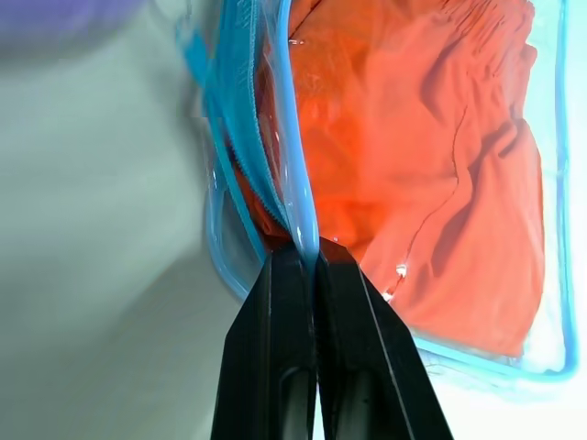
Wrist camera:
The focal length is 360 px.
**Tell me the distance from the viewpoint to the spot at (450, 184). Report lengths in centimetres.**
The depth of the spot at (450, 184) is 15.3 centimeters.

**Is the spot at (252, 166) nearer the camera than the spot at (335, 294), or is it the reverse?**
Of the spot at (252, 166) and the spot at (335, 294), nearest the camera position is the spot at (335, 294).

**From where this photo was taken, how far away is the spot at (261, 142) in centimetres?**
The camera depth at the spot at (261, 142) is 9.5 centimeters.

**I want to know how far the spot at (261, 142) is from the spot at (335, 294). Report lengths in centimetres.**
Straight-line distance, the spot at (261, 142) to the spot at (335, 294): 4.6 centimeters.

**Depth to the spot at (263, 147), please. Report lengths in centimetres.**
Relative to the camera, the spot at (263, 147) sits at a depth of 9.5 centimeters.

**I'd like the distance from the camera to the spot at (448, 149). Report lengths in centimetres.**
The distance between the lens and the spot at (448, 149) is 15.7 centimeters.

